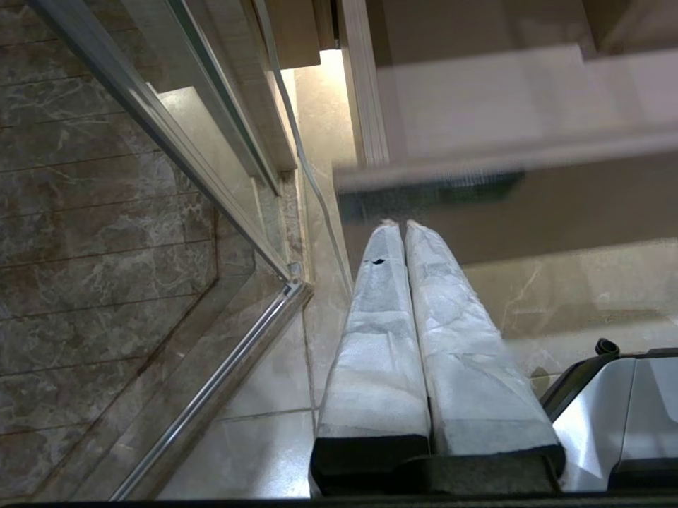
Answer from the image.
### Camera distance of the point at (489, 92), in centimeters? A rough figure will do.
42

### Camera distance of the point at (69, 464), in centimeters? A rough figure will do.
53

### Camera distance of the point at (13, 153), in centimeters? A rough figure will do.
65

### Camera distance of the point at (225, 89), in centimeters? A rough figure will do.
41

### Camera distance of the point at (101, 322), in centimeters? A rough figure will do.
57

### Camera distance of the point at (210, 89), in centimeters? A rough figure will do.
37

